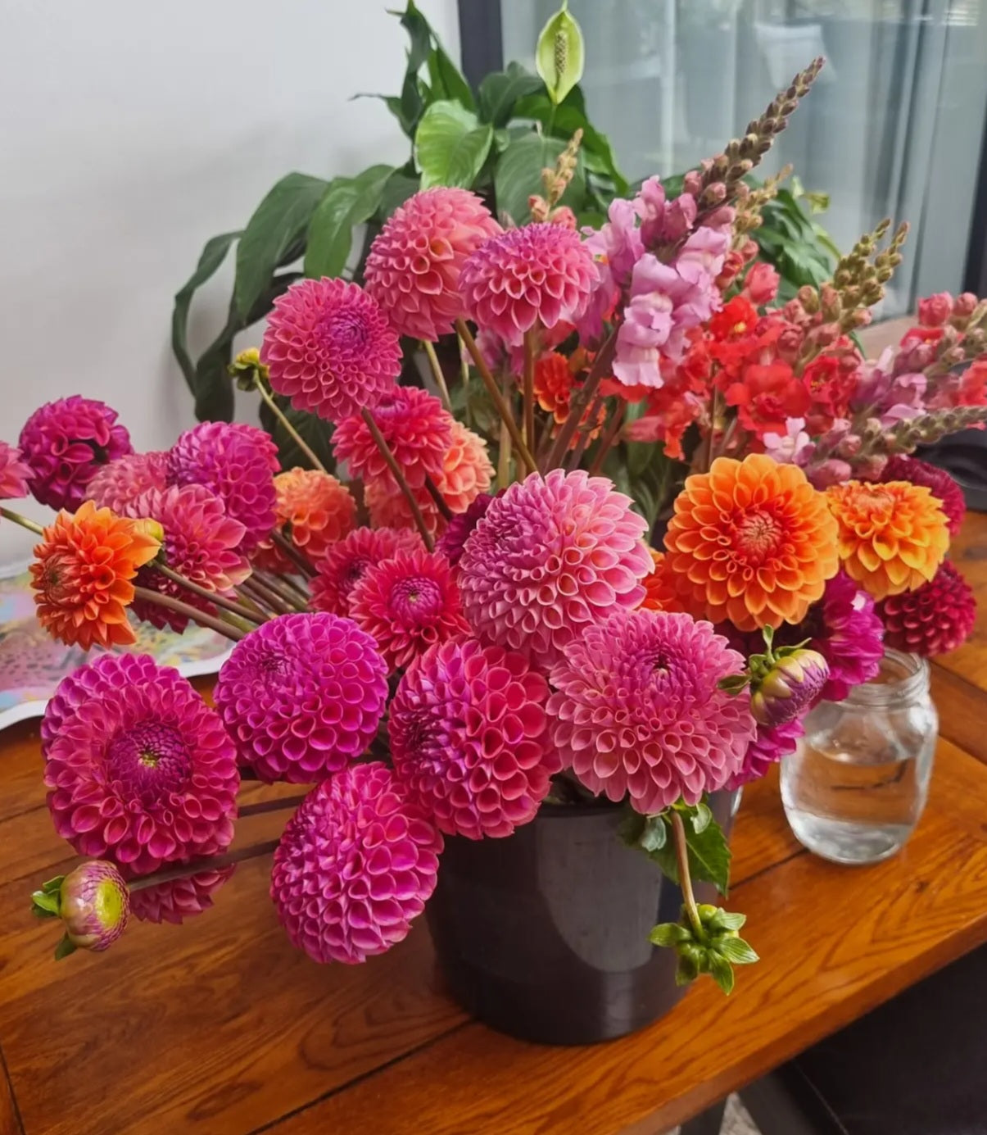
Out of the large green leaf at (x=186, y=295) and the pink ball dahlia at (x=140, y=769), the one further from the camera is the large green leaf.
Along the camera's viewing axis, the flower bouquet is 29 inches out.
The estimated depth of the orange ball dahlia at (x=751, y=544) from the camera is 31 inches.
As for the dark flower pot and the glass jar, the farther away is the glass jar.
